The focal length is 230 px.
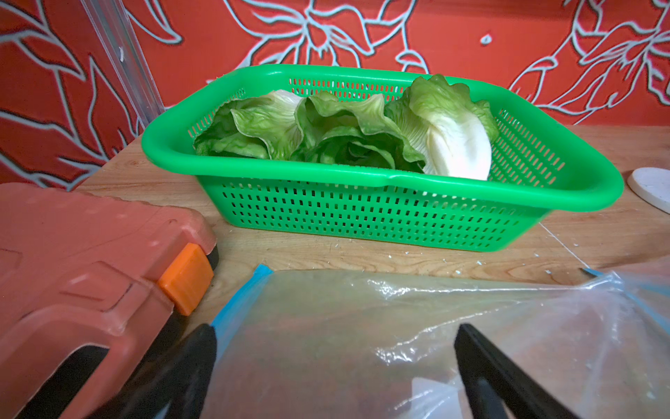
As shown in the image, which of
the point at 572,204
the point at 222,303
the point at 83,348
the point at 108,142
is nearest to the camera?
the point at 83,348

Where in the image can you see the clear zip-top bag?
[362,326]

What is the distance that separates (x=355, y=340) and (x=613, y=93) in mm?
726

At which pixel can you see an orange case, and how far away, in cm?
[72,254], 14.8 cm

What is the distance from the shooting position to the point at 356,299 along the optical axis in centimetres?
19.4

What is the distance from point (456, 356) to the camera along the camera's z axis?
0.10 m

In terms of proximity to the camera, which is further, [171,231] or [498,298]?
[498,298]

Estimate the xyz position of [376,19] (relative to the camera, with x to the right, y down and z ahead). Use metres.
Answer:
(0.062, -0.289, 0.395)

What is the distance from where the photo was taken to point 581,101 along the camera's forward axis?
1.647 ft

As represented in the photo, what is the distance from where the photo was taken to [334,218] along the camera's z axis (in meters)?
0.21

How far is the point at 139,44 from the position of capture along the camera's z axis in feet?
1.28

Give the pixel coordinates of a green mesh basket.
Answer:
(362,214)

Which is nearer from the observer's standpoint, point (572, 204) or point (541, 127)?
point (572, 204)

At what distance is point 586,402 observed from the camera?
0.15 metres

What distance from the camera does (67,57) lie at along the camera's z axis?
0.32 metres

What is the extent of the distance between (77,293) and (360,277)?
0.18 metres

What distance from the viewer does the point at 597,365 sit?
0.17 meters

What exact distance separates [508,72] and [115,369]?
0.64 meters

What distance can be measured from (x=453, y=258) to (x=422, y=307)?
6.4cm

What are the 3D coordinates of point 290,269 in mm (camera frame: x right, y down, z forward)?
(-44, 56, 213)
